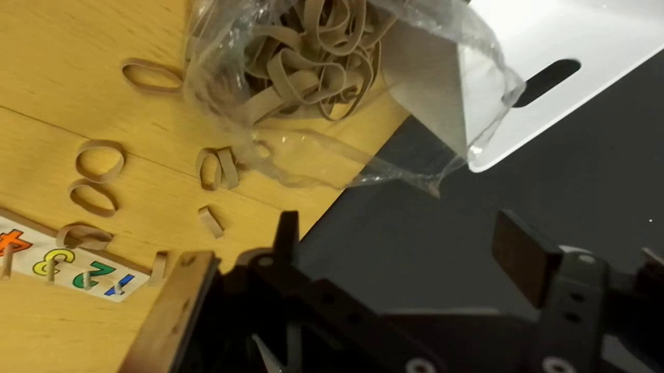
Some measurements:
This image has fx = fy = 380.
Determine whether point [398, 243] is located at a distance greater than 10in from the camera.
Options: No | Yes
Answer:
Yes
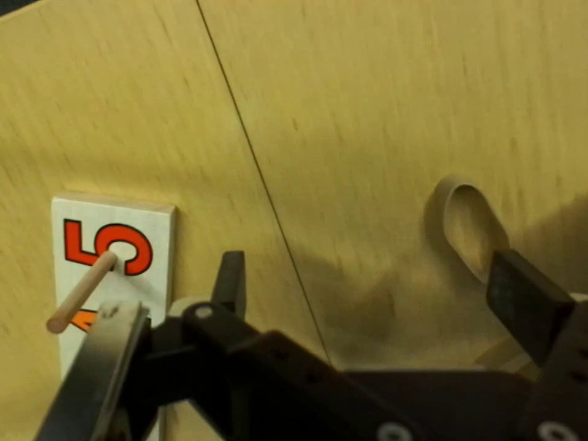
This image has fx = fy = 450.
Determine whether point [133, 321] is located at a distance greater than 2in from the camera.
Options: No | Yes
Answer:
Yes
